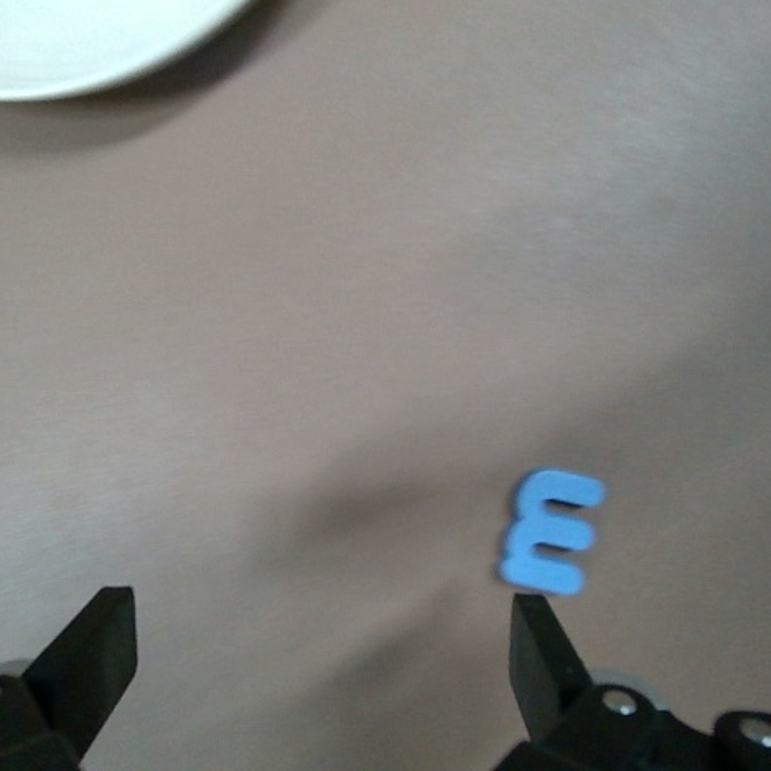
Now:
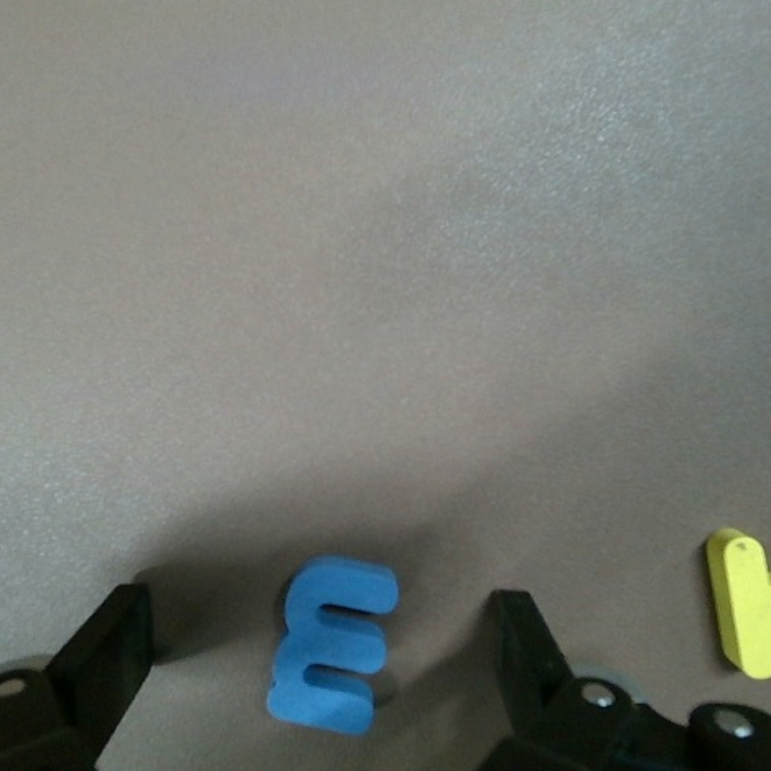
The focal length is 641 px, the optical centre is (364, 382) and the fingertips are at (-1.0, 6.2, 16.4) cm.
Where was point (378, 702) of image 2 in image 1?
[587, 570]
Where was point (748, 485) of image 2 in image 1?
out of view
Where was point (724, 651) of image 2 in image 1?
out of view
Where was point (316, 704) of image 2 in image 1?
[538, 572]
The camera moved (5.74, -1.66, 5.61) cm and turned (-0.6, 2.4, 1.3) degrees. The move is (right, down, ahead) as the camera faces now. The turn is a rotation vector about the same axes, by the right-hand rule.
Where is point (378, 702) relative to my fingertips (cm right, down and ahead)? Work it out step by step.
In image 1: (587, 570)
Lens distortion: small
Corrected for the turn = (587, 570) rotated by (0.6, -2.4, -1.3) degrees = (561, 556)
Parallax in x = 561 − 378 = 183 px
Pixels from centre = 561 − 364 = 197 px
Depth = (focal length × move right − pixels from centre × move ahead) ÷ parallax = (641 × 5.74 − 197 × 5.61) ÷ 183 = (3679.34 − 1105.17) ÷ 183 = 2574.17 ÷ 183 = 14.1 cm
Right of the camera = (x − centre x) × depth ÷ focal length = (378 − 364) × 14.1 ÷ 641 = 0.3 cm
Down from the camera = (y − centre y) × depth ÷ focal length = (702 − 382) × 14.1 ÷ 641 = 7.0 cm
Offset = (right, down, depth) − fingertips = (0.3, 7.0, 14.1) − (-1.0, 6.2, 16.4) = (1.3, 0.8, -2.3) cm
Would closing now pinch that exact spot? yes
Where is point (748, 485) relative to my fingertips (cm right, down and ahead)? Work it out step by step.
In image 1: out of view, so can't triangulate
Estimated depth ≈ 14.6 cm
Right of the camera ≈ 8.9 cm
Down from the camera ≈ 2.4 cm
Offset = (right, down, depth) − fingertips = (8.9, 2.4, 14.6) − (-1.0, 6.2, 16.4) = (9.9, -3.8, -1.8) cm
Would closing now pinch that exact spot? no
